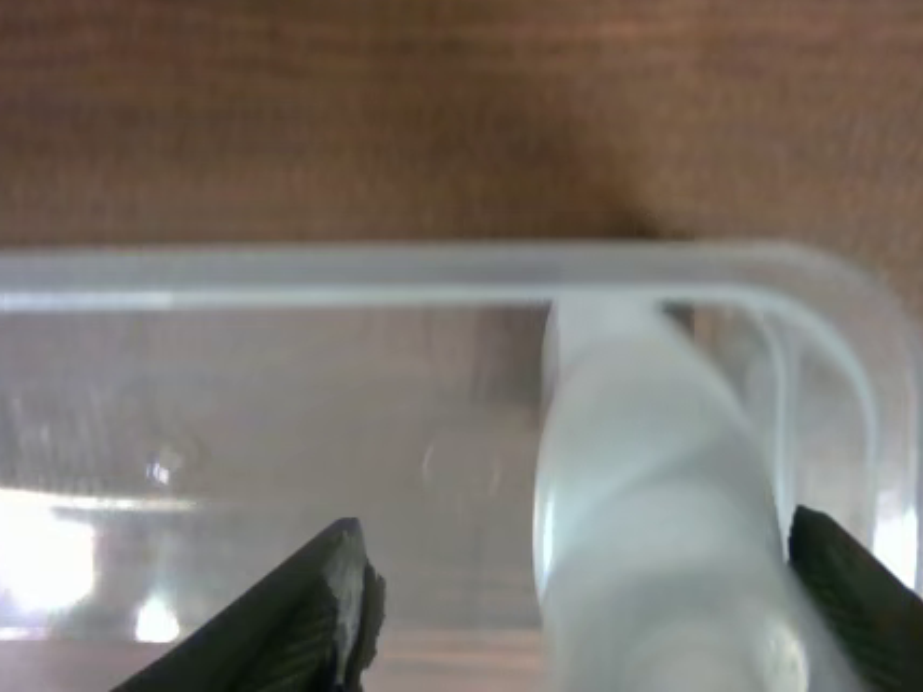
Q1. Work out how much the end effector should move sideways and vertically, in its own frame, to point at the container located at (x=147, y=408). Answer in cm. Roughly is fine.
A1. 11 to the left, 4 down

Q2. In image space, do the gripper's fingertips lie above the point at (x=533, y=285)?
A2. no

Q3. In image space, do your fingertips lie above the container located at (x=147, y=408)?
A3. no

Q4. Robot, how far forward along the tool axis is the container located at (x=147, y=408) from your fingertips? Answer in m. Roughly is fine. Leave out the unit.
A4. 0.09

